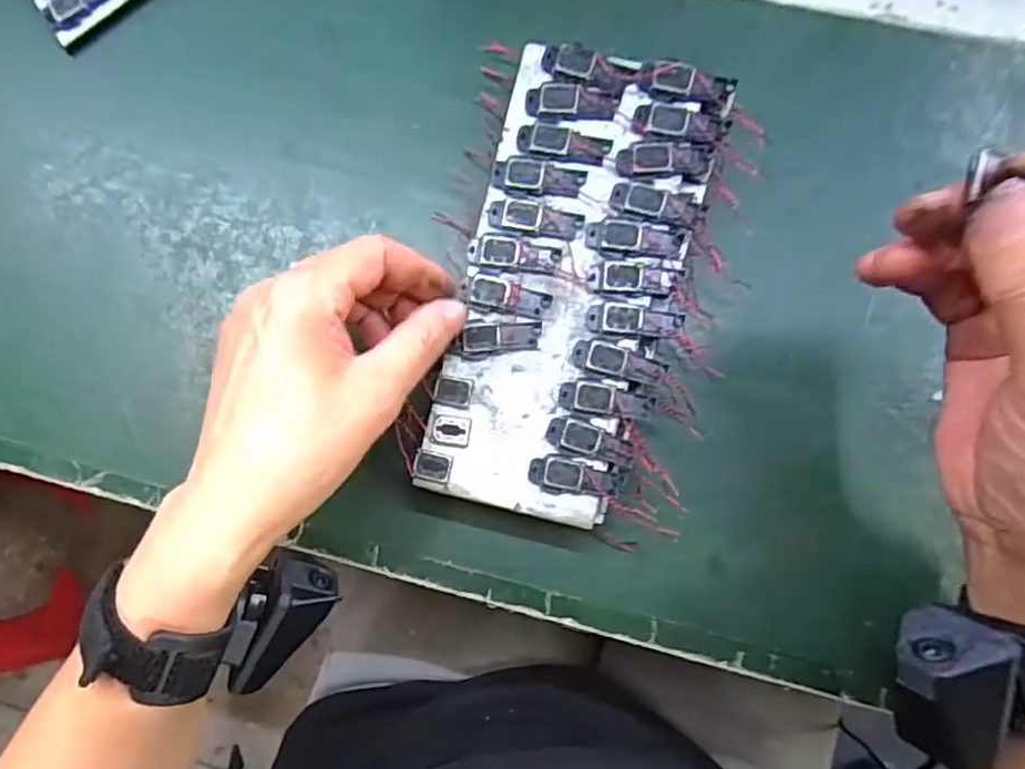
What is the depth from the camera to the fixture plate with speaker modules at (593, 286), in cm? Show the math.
Edges: (634, 59), (517, 514)
Real size across the view ≈ 20.8 cm
Size in the image = √((634 − 517)² + (514 − 59)²) = 470 px
Focal length ≈ 680 px
Distance from the camera = focal length × real size / size in the image = 680 × 20.8 / 470 = 30.1 cm
